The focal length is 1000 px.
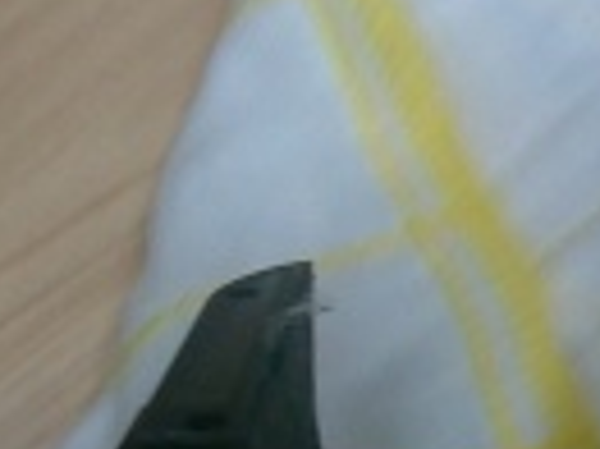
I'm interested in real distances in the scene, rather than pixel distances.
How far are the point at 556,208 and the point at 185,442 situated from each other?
3.31 inches

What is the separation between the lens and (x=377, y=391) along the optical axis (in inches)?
5.23

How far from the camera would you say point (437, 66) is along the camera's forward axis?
157 mm

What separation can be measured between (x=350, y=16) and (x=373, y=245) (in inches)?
1.67

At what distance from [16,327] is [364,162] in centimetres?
5.6

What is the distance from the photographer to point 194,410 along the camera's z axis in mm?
77

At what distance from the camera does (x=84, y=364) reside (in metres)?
0.143

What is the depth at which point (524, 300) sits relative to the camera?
135mm

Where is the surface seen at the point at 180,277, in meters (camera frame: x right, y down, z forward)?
(-0.017, 0.008, 0.147)

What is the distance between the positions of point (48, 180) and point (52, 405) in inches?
1.46

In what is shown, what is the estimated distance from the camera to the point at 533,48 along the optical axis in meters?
0.156

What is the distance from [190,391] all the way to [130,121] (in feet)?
0.292

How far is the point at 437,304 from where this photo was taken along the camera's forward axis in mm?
137

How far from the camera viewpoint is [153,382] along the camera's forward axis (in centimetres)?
13.9

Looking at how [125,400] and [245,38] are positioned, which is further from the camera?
[245,38]

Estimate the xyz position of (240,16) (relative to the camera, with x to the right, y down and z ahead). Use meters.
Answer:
(-0.009, -0.034, 0.169)

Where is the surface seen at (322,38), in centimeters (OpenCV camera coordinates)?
(0.4, -2.9, 16.4)

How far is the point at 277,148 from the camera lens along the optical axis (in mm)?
155
